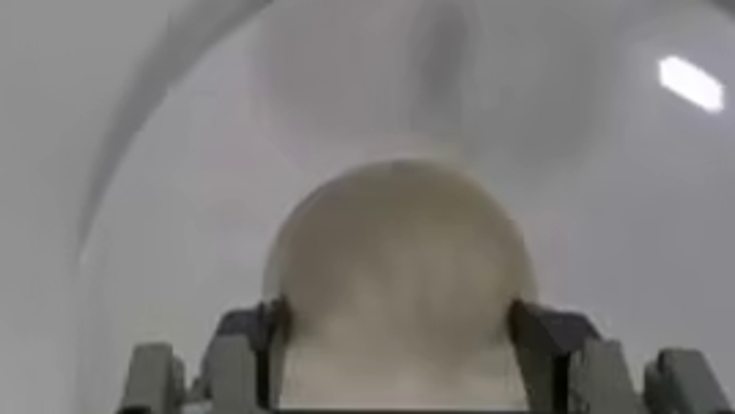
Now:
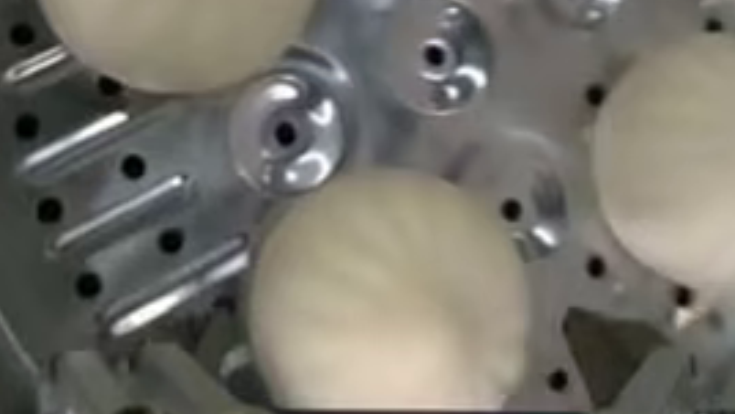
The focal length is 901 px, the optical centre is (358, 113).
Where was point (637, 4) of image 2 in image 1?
out of view
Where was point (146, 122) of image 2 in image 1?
out of view
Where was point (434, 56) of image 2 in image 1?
out of view
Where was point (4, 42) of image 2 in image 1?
out of view
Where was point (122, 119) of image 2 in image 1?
out of view
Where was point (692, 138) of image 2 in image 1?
out of view
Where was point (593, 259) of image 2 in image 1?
out of view
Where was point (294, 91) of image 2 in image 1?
out of view
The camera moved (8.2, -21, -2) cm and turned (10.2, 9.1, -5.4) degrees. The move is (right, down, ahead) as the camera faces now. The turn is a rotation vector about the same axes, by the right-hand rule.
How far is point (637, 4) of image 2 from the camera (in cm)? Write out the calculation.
Same point in image 1: out of view, so can't triangulate
Depth by eye ≈ 29.0 cm
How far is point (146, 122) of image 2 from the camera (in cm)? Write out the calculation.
Same point in image 1: out of view, so can't triangulate
Depth by eye ≈ 25.0 cm
